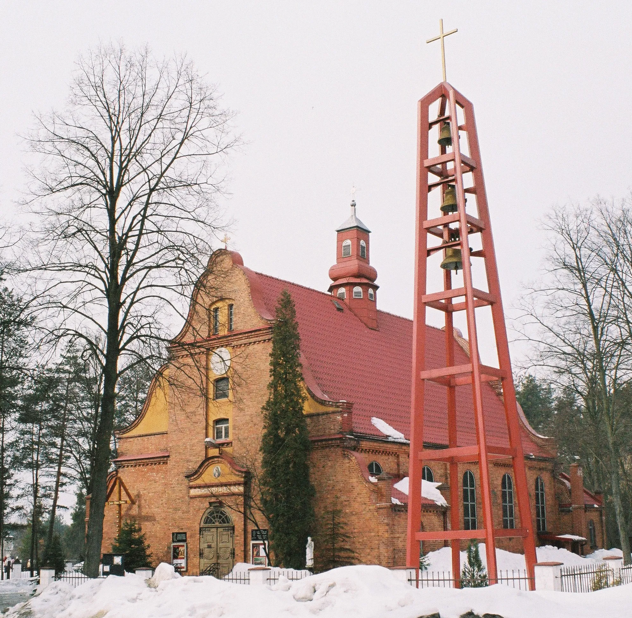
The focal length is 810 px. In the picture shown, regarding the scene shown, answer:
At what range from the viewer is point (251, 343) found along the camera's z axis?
90.0 feet

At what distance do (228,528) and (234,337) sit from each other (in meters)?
6.37

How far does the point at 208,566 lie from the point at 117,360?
9.51 metres

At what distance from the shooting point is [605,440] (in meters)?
31.8

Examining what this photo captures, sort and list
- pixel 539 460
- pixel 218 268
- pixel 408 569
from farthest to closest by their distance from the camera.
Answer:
pixel 539 460 → pixel 218 268 → pixel 408 569

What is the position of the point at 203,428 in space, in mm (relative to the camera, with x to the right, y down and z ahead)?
(-3906, 4160, 28078)

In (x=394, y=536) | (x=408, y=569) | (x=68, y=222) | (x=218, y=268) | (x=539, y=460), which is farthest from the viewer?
(x=539, y=460)

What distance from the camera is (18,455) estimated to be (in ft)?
140

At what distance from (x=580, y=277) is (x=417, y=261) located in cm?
891

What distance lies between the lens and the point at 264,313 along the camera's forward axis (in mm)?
27453

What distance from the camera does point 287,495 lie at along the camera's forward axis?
23453 millimetres

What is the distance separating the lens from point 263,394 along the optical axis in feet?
87.2

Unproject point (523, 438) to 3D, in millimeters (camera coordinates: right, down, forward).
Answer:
(9411, 5878, 36656)

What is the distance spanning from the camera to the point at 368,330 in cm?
3334

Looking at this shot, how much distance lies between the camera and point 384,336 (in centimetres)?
3394

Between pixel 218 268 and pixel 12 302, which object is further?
pixel 218 268

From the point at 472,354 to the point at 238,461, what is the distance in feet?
38.8

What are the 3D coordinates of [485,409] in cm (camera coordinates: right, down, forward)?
(766, 454, 3656)

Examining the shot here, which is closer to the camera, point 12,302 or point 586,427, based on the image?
point 12,302

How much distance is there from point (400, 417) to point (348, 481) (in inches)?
208

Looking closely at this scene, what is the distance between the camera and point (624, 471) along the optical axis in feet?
116

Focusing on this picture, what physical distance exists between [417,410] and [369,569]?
456 centimetres

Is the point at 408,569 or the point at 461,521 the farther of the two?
the point at 461,521
